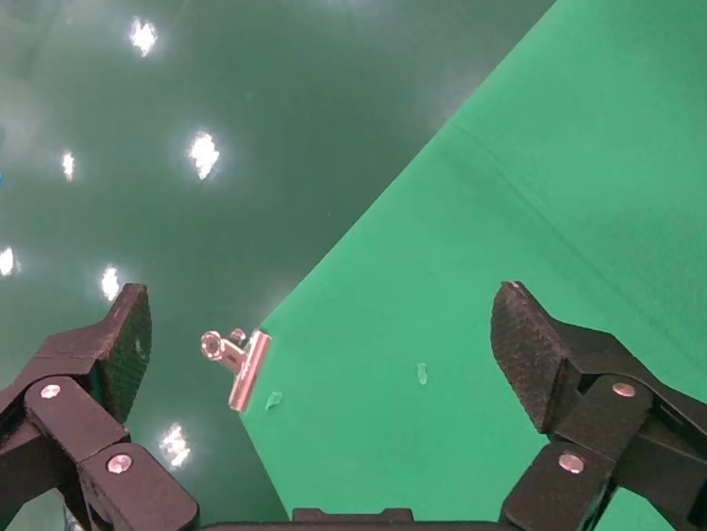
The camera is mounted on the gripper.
What depth would a depth sensor at the camera report for the surface at [251, 465]? Reply in plain English. Depth: 0.457 m.
Distance between the surface at [364, 237] and the surface at [694, 212] please
Reply in plain English. Looks like 0.195 m.
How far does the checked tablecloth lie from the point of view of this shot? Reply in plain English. I don't see a checked tablecloth.
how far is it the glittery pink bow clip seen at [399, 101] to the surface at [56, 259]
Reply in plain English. I don't see any glittery pink bow clip in this image.
Give the pixel coordinates of the metal binder clip. [237, 362]
